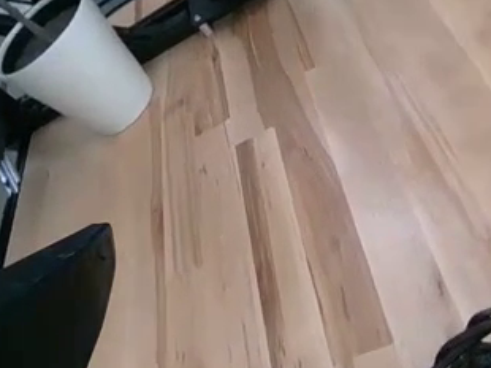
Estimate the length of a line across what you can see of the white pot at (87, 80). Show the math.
Physical span ~ 10.9 cm
Opposite edges: (39, 100), (116, 37)
Span in the image = sqrt((116 - 39)**2 + (100 - 37)**2) = 99 px
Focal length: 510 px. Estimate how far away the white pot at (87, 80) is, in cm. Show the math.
Depth = focal length * physical span / span in the image = 510 * 10.9 / 99 = 56.2 cm
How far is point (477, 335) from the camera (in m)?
0.199
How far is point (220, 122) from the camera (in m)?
0.532
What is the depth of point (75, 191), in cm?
59.9
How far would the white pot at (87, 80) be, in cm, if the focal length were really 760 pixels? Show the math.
Depth = focal length * physical span / span in the image = 760 * 10.9 / 99 = 83.7 cm
